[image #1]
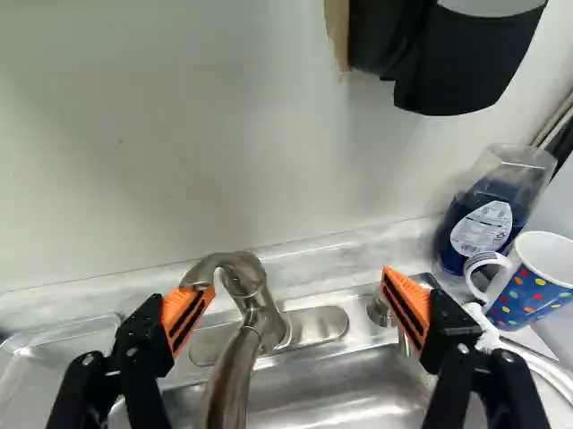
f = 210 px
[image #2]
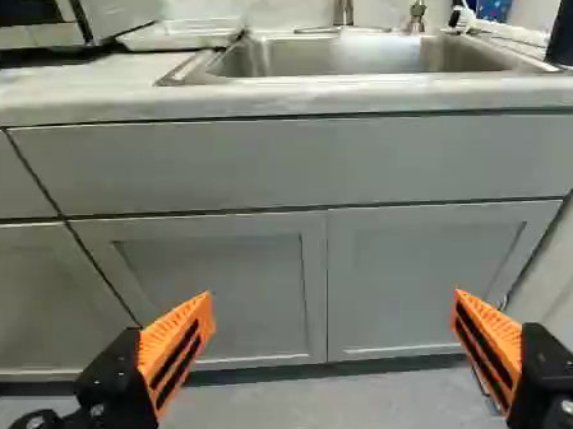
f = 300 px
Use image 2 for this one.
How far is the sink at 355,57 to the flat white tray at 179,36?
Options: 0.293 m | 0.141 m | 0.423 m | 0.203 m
0.423 m
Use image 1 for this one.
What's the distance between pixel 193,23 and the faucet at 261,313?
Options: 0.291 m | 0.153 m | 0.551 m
0.291 m
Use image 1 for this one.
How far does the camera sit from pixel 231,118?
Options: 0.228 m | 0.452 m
0.228 m
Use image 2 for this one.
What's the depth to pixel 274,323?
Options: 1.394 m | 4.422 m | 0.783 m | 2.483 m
0.783 m
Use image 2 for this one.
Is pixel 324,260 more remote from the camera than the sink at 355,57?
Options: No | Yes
No
